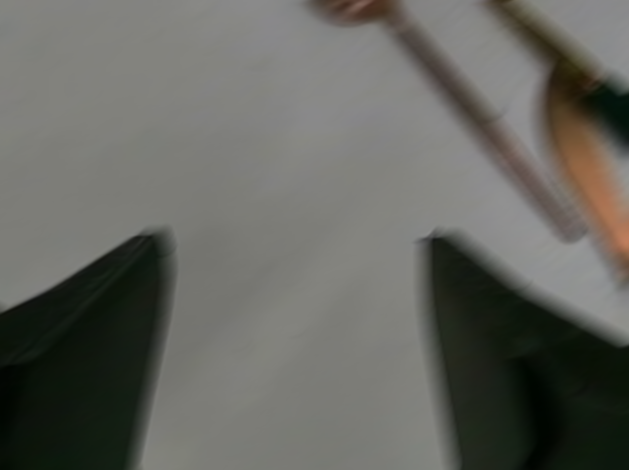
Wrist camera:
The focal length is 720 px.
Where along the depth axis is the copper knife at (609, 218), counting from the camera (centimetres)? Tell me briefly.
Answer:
22.8 centimetres from the camera.
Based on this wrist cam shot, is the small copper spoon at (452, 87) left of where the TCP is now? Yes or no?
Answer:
no
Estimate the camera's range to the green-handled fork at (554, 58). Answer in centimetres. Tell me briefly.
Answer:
Close to 21.6 centimetres.
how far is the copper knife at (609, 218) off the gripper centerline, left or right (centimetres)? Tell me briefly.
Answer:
About 9.8 centimetres right.
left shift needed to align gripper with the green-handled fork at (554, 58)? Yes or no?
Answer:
no
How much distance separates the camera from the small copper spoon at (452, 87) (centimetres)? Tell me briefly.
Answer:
21.9 centimetres.
